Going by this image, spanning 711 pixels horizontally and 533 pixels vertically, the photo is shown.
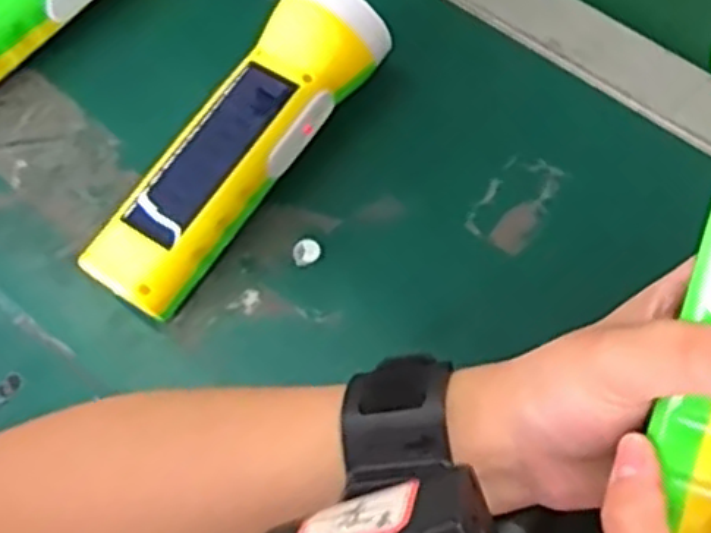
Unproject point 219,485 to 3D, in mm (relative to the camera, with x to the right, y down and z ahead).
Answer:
(-43, 72, 304)

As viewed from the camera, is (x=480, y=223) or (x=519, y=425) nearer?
(x=519, y=425)

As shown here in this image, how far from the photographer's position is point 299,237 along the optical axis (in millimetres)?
411

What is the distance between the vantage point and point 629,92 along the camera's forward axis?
41.6cm

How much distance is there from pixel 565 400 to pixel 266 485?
108 millimetres

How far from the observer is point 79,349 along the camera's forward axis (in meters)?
0.404

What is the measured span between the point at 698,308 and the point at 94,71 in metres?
0.345

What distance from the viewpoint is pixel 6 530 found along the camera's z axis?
0.987 ft

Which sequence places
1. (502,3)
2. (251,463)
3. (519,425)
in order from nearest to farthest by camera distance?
1. (519,425)
2. (251,463)
3. (502,3)

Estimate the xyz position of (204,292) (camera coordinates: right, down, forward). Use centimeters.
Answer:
(-6.5, 1.1, 40.6)

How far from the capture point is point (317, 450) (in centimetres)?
30.4

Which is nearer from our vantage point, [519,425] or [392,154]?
[519,425]

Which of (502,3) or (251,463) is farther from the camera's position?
(502,3)

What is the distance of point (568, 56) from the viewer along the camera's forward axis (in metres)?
0.431

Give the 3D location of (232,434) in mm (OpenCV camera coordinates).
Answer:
(-40, 56, 310)

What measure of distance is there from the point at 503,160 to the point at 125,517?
0.734ft

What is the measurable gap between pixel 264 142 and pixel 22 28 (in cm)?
14.7

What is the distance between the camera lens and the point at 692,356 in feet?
0.719

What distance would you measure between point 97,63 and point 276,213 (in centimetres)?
13.5

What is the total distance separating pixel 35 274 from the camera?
420 millimetres

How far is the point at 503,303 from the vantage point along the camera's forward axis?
0.384 metres

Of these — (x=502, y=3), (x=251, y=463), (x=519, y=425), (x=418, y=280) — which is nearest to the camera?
(x=519, y=425)

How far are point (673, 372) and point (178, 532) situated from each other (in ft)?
0.562
